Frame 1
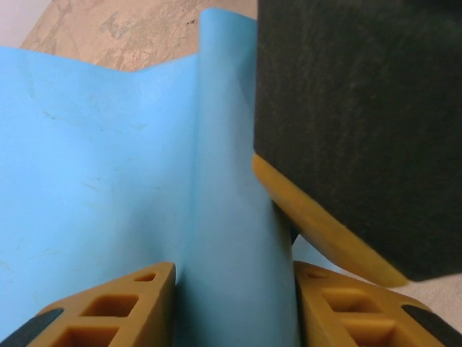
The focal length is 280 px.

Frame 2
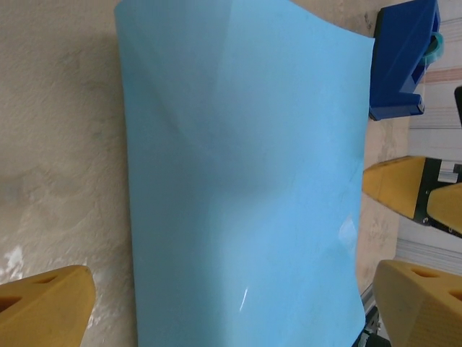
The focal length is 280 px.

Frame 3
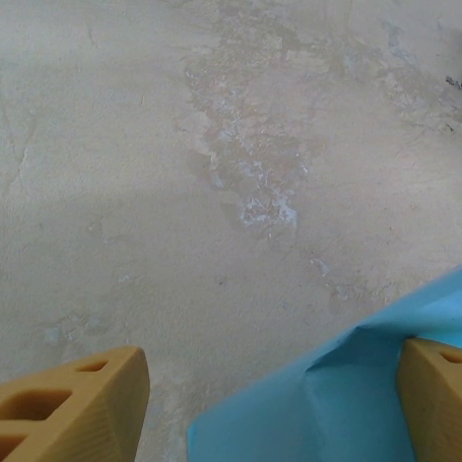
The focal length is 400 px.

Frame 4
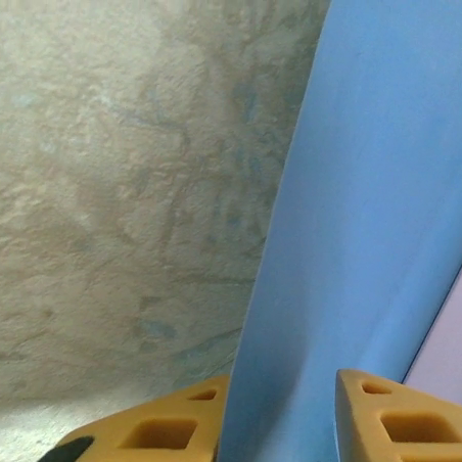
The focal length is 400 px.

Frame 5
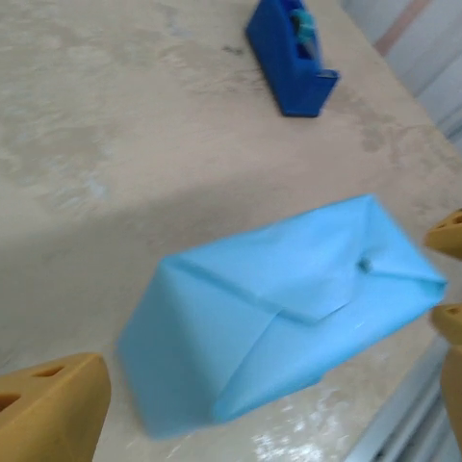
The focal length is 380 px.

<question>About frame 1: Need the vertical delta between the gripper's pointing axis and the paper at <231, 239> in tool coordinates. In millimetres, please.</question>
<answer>The paper at <231, 239> is 23 millimeters up.</answer>
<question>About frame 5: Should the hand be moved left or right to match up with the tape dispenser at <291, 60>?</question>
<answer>Right, judging by the image.</answer>
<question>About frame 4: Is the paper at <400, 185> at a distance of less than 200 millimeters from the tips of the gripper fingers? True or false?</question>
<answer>true</answer>
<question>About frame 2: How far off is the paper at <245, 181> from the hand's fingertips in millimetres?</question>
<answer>It's 40 millimeters.</answer>
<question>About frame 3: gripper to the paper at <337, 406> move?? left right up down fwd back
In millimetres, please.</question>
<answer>Estimate: 14 millimeters to the right, 2 millimeters down and 11 millimeters back.</answer>
